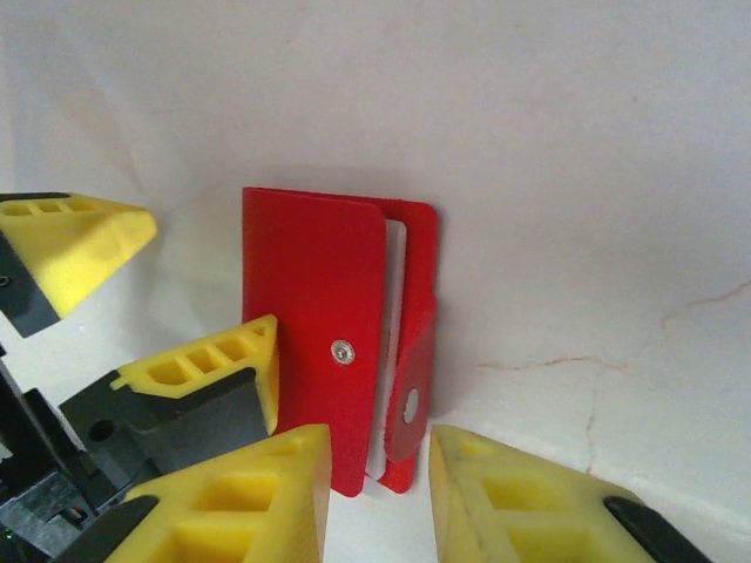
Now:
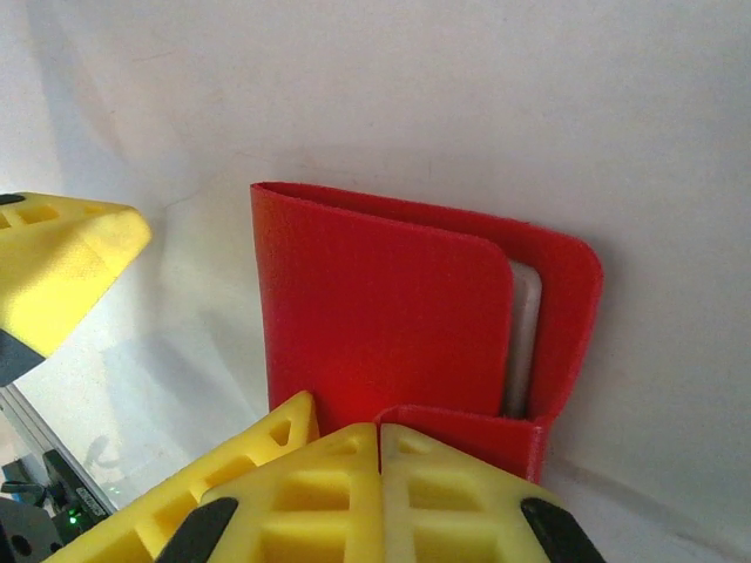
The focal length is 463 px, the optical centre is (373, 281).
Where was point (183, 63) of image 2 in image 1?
[193, 115]
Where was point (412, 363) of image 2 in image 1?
[342, 282]
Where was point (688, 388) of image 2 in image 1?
[481, 276]
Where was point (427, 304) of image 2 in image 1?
[350, 243]
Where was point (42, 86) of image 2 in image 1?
[59, 130]
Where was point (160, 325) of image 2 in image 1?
[146, 313]
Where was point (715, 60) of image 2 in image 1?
[472, 118]
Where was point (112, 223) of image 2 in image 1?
[130, 218]
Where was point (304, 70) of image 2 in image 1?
[279, 120]
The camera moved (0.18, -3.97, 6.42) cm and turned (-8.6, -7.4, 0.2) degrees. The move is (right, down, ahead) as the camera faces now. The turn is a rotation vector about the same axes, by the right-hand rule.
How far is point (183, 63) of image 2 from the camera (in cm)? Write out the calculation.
Match in image 1: (193, 115)
Lens distortion: small
Corrected for the turn = (193, 115) rotated by (8.6, 7.4, -0.2) degrees = (249, 41)
Shift in x = 249 − 183 = 66 px
Pixels from centre = 249 − 373 = -124 px
Depth = (focal length × move right − pixels from centre × move ahead) ÷ shift = (463 × 0.18 − (-124) × 6.42) ÷ 66 = (83.34 − (-796.08)) ÷ 66 = 879.42 ÷ 66 = 13.3 cm
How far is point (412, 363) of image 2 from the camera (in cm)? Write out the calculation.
Match in image 1: (342, 282)
Lens distortion: small
Corrected for the turn = (342, 282) rotated by (8.6, 7.4, -0.2) degrees = (402, 212)
Shift in y = 212 − 363 = -151 px
Pixels from centre = 212 − 281 = -69 px
Depth = (focal length × move down − pixels from centre × move ahead) ÷ shift = (463 × (-3.97) − (-69) × 6.42) ÷ (-151) = (-1838.11 − (-442.98)) ÷ (-151) = -1395.13 ÷ (-151) = 9.2 cm
